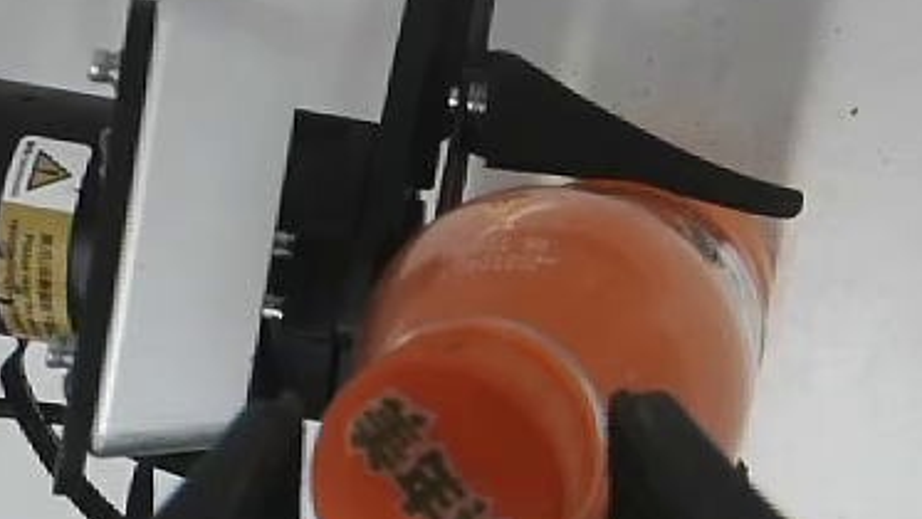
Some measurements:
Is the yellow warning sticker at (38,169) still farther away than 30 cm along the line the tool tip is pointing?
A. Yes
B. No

B

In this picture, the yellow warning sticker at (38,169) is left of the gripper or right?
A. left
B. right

A

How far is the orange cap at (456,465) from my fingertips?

0.5 cm

